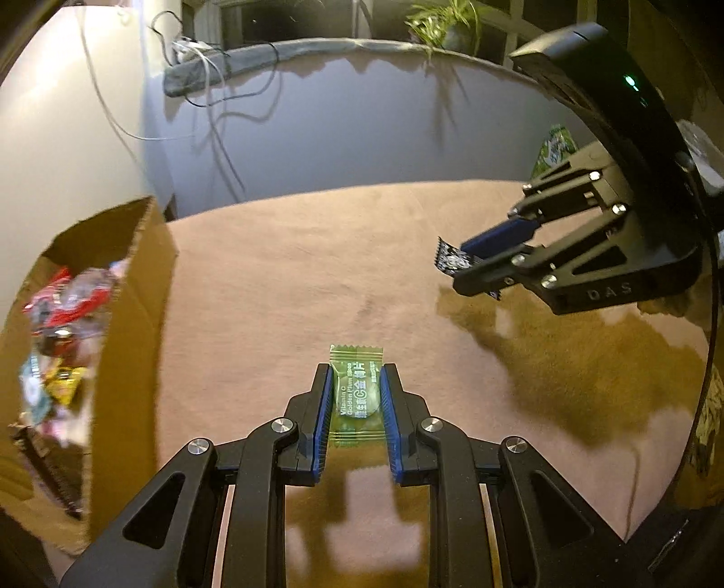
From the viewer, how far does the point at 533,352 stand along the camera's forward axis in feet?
0.537

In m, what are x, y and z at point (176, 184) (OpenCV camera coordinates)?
(-0.450, -0.293, 0.547)

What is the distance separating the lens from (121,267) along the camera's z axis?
16.7 cm

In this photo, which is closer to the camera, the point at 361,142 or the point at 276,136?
the point at 276,136

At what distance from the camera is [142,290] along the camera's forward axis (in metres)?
0.142

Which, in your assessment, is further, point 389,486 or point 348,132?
point 348,132

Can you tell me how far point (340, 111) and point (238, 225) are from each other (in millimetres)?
478

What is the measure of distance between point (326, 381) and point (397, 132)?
69.1cm

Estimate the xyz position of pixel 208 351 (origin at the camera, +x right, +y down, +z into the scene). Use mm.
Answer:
(-94, 32, 158)

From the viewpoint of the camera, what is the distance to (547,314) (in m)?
0.185

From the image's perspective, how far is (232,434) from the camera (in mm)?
127

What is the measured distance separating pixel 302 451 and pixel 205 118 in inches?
26.51

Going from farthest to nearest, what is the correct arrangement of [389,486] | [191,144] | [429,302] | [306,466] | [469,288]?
[191,144] > [429,302] > [469,288] > [389,486] > [306,466]

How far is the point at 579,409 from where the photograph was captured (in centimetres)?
13.4

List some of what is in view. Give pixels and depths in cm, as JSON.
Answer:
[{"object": "green translucent candy packet", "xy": [356, 389], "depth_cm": 11.5}, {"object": "open cardboard box", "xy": [131, 317], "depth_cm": 12.3}]

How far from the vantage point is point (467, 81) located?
51.3 centimetres

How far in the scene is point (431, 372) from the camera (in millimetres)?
156

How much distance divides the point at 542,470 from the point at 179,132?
74.3 centimetres
